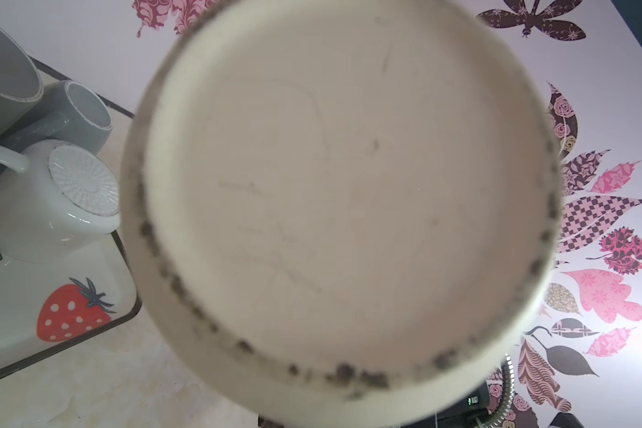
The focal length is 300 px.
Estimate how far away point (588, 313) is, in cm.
61.0
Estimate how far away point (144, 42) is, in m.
0.53
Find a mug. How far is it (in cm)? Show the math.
Location: (49, 207)
Endpoints: (27, 261), (28, 147)
Apparent size = √((28 - 27)² + (261 - 147)²) = 114 px
Physical size ≈ 10.2 cm
Distance = focal length · physical size / apparent size = 300 · 10.2 / 114 = 26.8 cm
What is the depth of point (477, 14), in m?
0.67
